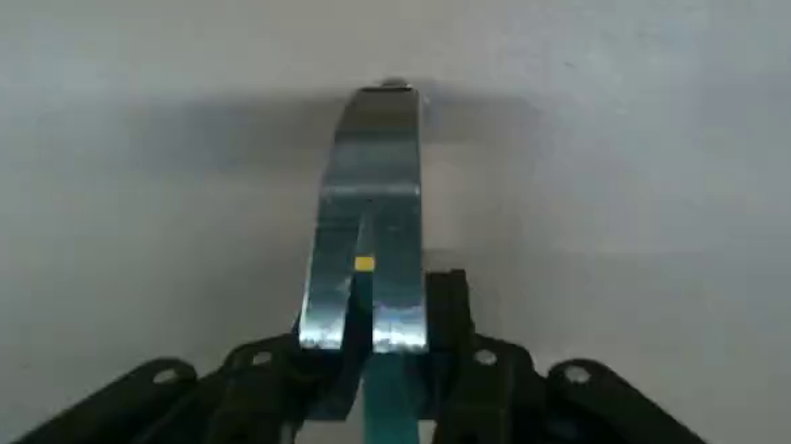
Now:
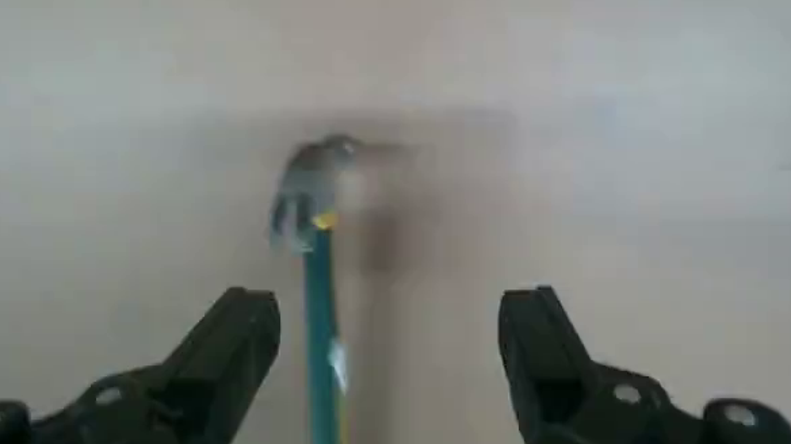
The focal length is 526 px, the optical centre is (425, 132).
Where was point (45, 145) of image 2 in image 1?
out of view
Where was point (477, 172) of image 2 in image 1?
[677, 160]
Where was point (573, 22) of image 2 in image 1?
out of view
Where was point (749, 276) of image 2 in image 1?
out of view
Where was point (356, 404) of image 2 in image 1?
out of view
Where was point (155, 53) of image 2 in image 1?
out of view
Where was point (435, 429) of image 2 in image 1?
out of view
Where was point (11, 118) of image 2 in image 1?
out of view
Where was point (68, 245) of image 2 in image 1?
out of view
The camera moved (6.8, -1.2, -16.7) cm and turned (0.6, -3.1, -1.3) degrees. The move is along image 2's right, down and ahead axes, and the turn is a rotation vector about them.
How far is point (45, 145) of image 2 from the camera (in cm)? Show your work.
Match in image 1: out of view, so can't triangulate
Estimated depth ≈ 38.1 cm
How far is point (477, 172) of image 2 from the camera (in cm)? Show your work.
Match in image 1: (677, 160)
Lens distortion: small
Without the rotation = (677, 160) rotated by (-0.6, 3.1, 1.3) degrees = (712, 173)
Shift in x = 712 − 477 = 235 px
Pixels from centre = 712 − 425 = 287 px
Depth = (focal length × move right − pixels from centre × move ahead) / shift = (526 × 6.8 − 287 × (-16.7)) / 235 = (3576.8 − (-4792.9)) / 235 = 8369.7 / 235 = 35.6 cm
